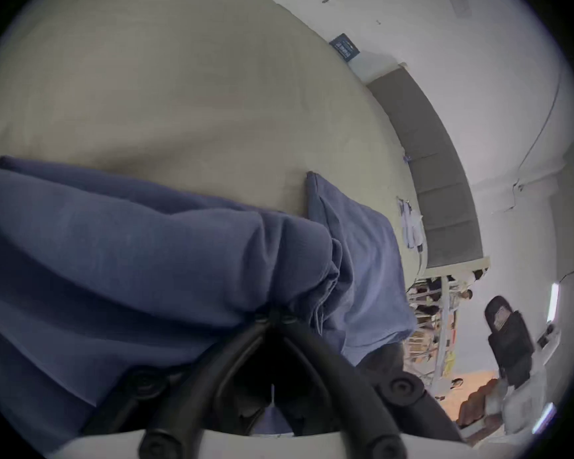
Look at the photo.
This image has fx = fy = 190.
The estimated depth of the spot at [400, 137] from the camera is 75 centimeters.
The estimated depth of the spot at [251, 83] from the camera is 13 centimeters.
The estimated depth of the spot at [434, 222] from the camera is 64 centimeters.
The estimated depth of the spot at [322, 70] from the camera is 30 centimeters.
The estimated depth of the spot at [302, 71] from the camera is 22 centimeters.
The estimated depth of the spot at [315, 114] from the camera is 20 centimeters.
